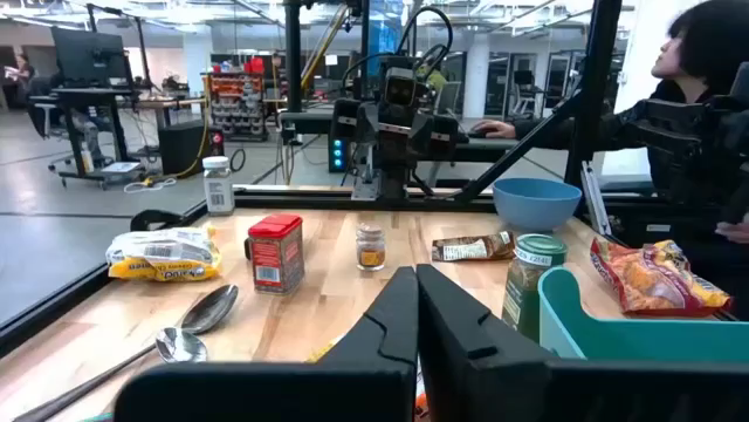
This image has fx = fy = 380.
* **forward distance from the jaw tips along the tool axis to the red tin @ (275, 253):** 30 centimeters
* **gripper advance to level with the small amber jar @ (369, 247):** 37 centimeters
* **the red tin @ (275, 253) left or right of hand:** Left
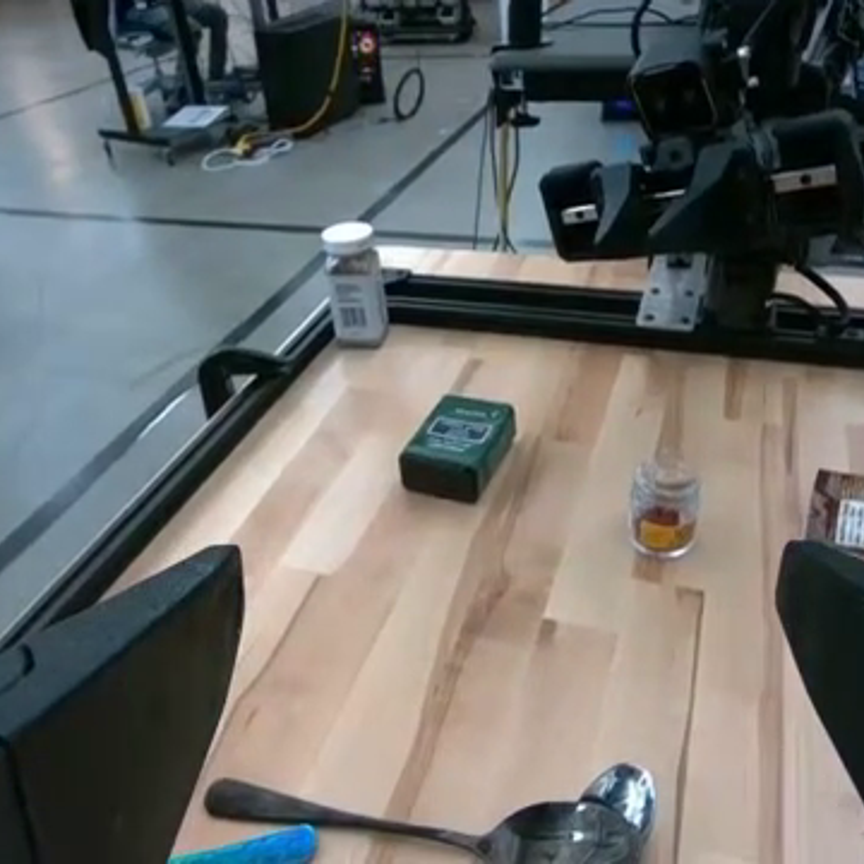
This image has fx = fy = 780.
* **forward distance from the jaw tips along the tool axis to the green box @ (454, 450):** 41 centimeters
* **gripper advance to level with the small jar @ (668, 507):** 32 centimeters
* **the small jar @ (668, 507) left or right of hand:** Right
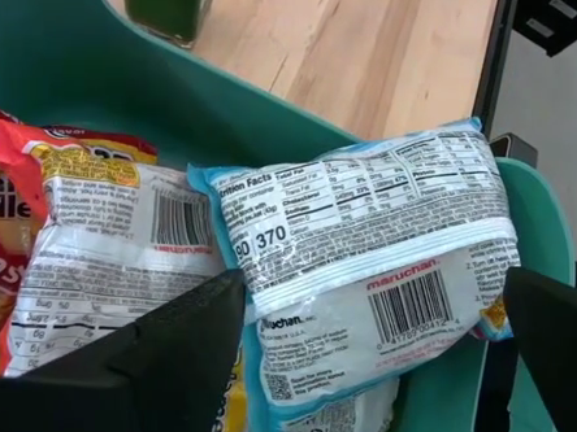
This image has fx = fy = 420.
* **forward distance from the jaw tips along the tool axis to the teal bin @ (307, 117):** 11 centimeters
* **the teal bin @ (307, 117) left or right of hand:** Left
